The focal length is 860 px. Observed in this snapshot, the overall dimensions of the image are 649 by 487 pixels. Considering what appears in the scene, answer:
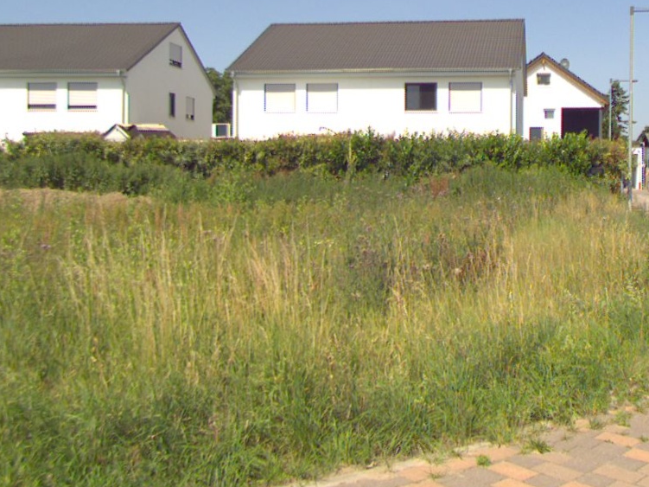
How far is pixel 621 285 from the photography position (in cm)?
800

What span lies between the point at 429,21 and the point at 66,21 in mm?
21271

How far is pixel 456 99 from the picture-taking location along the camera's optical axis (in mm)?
39808

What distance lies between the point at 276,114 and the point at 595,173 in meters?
19.5

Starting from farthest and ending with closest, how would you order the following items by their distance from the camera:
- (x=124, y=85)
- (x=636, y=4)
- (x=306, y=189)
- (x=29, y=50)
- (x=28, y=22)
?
1. (x=28, y=22)
2. (x=29, y=50)
3. (x=124, y=85)
4. (x=636, y=4)
5. (x=306, y=189)

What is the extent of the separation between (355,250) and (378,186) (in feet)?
52.5

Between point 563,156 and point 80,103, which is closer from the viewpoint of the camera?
point 563,156

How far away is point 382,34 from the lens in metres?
44.6

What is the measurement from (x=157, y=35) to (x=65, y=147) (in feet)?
60.1

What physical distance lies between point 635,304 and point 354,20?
41810 mm

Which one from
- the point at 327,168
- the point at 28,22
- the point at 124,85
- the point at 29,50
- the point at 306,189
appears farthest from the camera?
the point at 28,22

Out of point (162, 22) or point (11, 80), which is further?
point (162, 22)

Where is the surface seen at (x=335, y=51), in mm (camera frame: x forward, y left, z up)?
(42765, -592, 9280)

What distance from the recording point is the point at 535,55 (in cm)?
6183

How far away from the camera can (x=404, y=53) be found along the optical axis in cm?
4141

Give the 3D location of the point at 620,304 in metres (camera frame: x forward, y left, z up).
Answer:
(7.27, -2.57, -0.52)

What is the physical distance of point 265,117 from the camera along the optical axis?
42275mm

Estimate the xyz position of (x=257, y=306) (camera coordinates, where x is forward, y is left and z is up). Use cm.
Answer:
(784, 57, -54)

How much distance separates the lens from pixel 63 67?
43875 millimetres

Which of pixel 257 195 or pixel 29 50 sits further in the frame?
pixel 29 50

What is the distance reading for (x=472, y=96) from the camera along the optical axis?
39.6 metres

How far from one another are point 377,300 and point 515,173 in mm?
15372

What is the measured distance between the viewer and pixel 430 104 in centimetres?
4018
